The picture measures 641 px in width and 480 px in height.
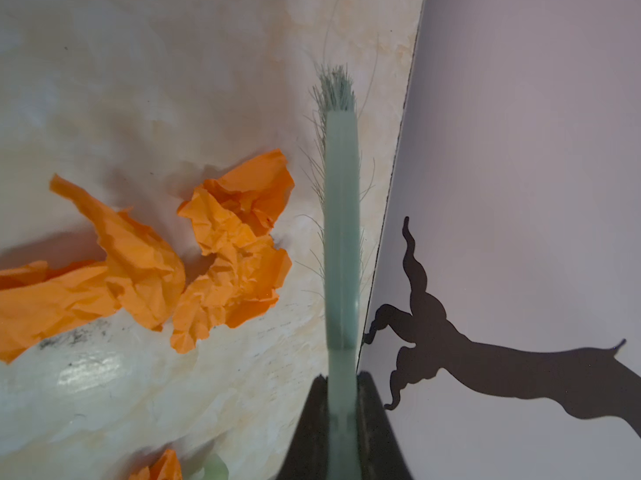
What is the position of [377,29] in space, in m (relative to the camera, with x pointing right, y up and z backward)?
(0.052, 0.178, -0.252)

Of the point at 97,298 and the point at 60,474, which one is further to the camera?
the point at 60,474

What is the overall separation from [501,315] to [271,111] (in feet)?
0.992

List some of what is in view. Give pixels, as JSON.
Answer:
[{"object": "brush", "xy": [340, 227]}]

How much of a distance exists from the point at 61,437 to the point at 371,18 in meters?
0.336

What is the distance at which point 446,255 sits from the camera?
0.352m

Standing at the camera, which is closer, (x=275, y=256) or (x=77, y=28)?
(x=77, y=28)

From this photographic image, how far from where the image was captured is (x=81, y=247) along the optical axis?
5.94 inches

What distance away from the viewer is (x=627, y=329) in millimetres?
241

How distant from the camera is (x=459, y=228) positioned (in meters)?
0.340

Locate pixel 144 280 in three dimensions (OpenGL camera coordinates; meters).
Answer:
(-0.080, -0.017, -0.143)

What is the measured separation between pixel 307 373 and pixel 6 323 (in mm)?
220

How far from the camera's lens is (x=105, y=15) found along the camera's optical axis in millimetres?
133

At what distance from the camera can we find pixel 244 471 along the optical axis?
0.874ft

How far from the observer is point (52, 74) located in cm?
12.8

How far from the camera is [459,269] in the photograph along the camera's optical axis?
342 mm

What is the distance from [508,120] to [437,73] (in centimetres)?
10.7

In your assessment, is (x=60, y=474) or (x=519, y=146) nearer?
(x=60, y=474)
